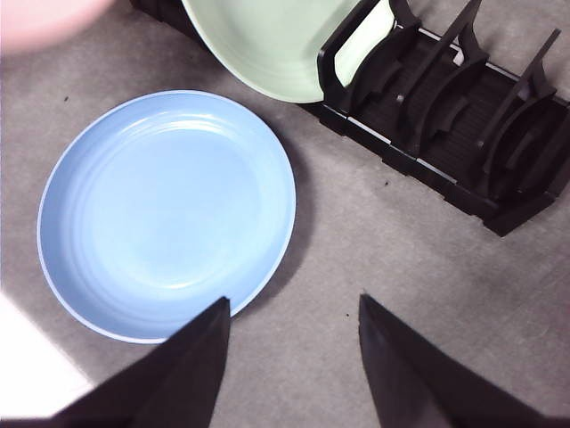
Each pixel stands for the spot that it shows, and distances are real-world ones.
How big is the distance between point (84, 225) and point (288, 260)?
165 millimetres

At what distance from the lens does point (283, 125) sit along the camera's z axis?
1.138 feet

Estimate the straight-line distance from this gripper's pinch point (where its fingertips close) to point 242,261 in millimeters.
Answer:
185

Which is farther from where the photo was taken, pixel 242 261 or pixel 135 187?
pixel 135 187

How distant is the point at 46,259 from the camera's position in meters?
0.296

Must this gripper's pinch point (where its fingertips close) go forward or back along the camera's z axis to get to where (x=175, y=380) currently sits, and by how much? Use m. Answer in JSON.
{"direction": "back", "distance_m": 0.043}

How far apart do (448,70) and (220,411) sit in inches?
12.47

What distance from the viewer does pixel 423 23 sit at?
0.366 m

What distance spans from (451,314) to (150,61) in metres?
0.339

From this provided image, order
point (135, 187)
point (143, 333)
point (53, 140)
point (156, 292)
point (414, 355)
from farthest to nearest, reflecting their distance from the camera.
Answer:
1. point (53, 140)
2. point (135, 187)
3. point (156, 292)
4. point (143, 333)
5. point (414, 355)

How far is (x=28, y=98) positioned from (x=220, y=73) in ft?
0.601

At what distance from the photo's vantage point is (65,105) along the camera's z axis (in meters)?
0.372

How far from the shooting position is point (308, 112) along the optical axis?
0.348 metres

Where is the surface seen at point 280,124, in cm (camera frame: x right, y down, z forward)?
(-1.0, -7.7, 34.7)

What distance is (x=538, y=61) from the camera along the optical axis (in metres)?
0.264

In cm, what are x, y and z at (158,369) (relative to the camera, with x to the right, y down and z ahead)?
(-2.7, 3.2, 8.1)

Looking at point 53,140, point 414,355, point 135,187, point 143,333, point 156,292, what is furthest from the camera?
point 53,140

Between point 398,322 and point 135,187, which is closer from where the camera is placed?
point 398,322

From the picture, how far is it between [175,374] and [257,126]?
26.2cm

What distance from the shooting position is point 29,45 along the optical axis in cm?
39.8

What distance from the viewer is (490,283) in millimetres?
292

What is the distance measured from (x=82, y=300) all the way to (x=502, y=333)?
0.983 feet

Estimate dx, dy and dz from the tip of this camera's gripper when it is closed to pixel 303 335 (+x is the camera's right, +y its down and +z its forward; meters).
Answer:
(0.007, 0.060, 0.169)

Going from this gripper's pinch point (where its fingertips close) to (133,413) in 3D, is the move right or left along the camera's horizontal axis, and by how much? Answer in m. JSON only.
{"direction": "left", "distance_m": 0.028}

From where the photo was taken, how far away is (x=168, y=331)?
11.11 inches

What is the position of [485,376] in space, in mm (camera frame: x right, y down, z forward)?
(131, 111, 274)

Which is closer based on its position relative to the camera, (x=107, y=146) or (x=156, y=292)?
(x=156, y=292)
